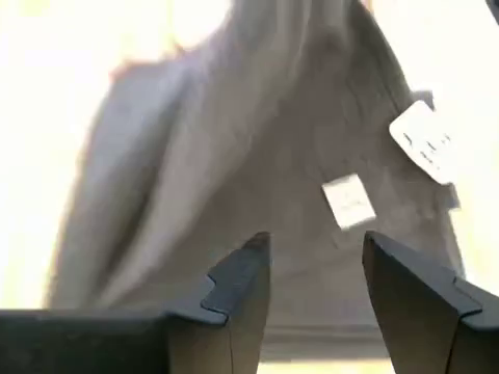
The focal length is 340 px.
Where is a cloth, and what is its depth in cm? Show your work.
Location: (236, 124)
Edge pixels: (96, 127), (446, 213)
Size in pixels = √((446 - 96)² + (213 - 127)²) = 360 px
Actual size ≈ 27.7 cm
Depth = focal length · actual size / size in pixels = 340 · 27.7 / 360 = 26.2 cm
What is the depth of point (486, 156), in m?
0.249
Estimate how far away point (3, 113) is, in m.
0.281
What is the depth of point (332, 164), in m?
0.253
